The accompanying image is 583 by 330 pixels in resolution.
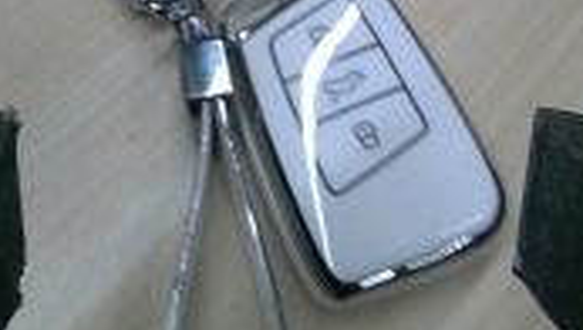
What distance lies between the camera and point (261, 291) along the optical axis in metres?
0.136

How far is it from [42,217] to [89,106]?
0.082 feet

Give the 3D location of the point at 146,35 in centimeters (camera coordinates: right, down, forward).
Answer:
(-3.2, -2.8, 15.5)

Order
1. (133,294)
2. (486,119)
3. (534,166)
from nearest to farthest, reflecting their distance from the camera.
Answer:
(534,166)
(133,294)
(486,119)

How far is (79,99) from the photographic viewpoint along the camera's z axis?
0.147 meters

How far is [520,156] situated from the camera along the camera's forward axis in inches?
6.09

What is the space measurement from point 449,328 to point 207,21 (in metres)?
0.076

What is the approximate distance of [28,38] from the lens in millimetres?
151

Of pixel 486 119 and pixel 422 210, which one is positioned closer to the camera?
pixel 422 210

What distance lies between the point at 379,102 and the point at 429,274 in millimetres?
32

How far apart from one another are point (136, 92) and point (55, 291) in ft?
0.142

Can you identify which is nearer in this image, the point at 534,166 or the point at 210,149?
the point at 534,166

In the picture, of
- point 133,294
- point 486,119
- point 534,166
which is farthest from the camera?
point 486,119

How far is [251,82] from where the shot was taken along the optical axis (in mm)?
141

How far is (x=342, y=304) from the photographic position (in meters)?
0.134

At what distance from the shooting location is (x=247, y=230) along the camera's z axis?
0.459 ft

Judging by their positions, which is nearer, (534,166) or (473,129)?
(534,166)

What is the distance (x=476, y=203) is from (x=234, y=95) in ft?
0.162

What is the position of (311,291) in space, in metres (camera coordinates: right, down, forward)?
(0.003, 0.023, 0.136)

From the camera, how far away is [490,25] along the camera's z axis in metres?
0.166

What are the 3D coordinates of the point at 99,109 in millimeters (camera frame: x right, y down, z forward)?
(-40, -11, 147)

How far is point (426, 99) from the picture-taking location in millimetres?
142
